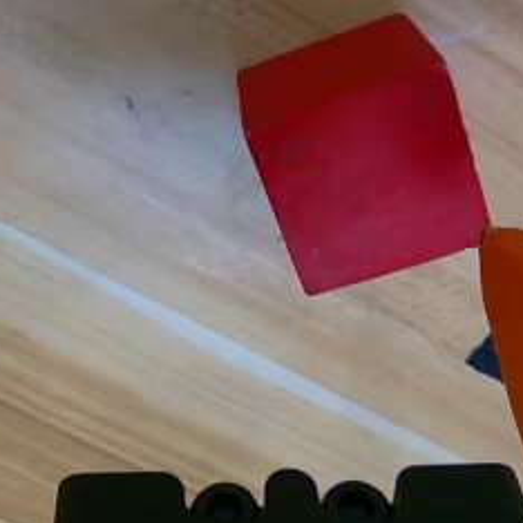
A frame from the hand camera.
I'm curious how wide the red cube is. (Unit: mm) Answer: roughly 39 millimeters
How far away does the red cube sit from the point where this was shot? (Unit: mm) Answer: roughly 166 millimeters
